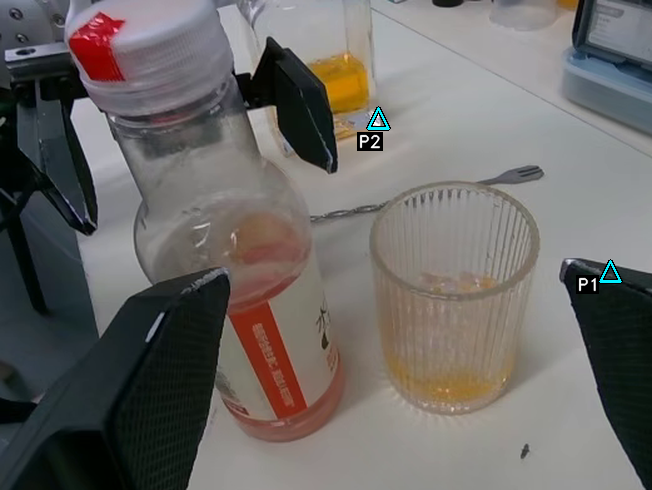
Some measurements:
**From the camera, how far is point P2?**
0.425 m.

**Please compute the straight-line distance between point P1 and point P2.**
0.358 m.

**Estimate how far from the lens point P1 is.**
0.086 m.

